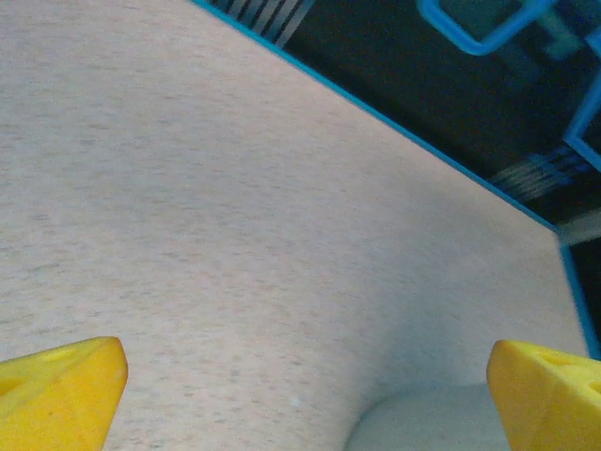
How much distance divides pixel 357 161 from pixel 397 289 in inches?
7.18

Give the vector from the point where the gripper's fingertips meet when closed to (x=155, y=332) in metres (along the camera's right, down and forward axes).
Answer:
(-0.115, 0.049, 0.191)

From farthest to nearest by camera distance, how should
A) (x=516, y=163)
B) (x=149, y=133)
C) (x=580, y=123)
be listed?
(x=516, y=163) → (x=580, y=123) → (x=149, y=133)

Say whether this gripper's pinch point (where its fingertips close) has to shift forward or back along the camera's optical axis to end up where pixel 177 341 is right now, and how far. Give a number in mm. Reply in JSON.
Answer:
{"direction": "forward", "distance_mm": 198}

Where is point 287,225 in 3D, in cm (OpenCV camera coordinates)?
(-1.4, 0.1, 39.8)

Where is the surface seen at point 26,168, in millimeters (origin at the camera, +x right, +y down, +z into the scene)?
(-209, -43, 276)

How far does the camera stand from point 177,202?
0.336 metres

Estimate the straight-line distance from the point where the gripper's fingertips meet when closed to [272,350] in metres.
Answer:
0.255

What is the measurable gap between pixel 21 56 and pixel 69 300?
0.212m

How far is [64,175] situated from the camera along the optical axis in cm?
28.9

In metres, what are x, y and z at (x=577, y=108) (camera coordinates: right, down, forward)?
(0.440, -0.185, 0.574)

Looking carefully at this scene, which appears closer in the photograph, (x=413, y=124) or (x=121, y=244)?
(x=121, y=244)

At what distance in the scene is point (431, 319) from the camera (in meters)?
0.472

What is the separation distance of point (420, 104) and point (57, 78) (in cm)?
49.6

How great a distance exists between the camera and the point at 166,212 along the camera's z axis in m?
0.326

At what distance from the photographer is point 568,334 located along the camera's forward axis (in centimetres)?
67.2

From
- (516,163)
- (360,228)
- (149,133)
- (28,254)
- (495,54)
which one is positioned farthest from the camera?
(516,163)

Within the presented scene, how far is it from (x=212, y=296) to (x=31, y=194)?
15.9cm

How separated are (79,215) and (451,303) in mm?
459

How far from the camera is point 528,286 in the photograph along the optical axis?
0.654m

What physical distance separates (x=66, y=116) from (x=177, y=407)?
10.08 inches

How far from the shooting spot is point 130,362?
0.267 metres

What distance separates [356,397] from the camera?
0.363 meters

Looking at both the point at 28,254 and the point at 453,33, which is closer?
the point at 28,254

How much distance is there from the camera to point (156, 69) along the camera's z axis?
37.7cm

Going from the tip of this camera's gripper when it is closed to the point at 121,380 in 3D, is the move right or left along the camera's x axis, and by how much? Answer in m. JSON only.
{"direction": "left", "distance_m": 0.047}

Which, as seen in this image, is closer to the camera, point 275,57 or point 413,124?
point 275,57
